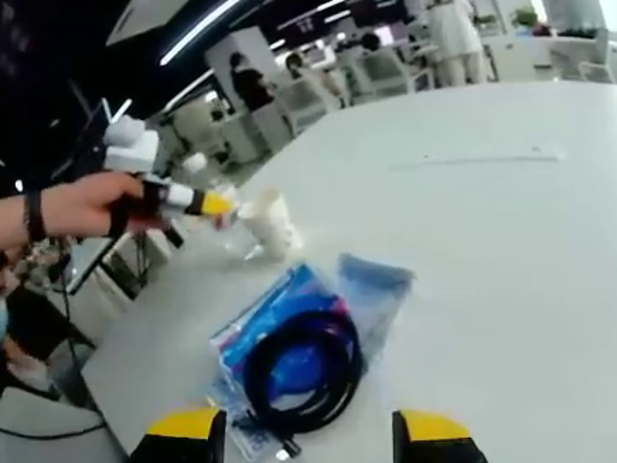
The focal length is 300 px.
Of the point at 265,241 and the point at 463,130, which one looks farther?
the point at 463,130

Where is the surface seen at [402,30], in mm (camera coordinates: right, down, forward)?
(963, -2114, 2494)

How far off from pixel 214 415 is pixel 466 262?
10.46 inches

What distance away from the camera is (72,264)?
518mm

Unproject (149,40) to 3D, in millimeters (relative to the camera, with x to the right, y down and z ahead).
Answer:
(-2180, -2806, 3183)

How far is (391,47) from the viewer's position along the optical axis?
2.139 metres

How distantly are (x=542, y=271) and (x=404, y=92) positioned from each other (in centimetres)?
258.2

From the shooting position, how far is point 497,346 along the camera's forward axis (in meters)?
0.185

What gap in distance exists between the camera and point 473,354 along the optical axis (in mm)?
190

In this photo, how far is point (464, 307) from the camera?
0.749ft

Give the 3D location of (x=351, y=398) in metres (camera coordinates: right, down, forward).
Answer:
(0.032, 0.120, 0.192)

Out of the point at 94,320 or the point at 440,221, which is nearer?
the point at 440,221

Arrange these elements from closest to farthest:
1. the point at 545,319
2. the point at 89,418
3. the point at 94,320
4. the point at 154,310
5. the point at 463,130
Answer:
the point at 545,319 → the point at 89,418 → the point at 154,310 → the point at 463,130 → the point at 94,320

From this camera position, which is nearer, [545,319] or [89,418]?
[545,319]

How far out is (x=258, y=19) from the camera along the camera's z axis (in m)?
3.348

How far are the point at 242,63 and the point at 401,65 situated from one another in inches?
69.40

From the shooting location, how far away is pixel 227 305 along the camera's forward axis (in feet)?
1.254

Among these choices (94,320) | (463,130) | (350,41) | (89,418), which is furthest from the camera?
(350,41)

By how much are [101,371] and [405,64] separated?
283.9 centimetres

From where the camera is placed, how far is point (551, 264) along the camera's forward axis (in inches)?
8.44

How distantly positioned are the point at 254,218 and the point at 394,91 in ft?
8.386

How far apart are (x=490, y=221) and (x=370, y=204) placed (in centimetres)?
18.1

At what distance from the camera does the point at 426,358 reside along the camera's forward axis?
0.679 ft
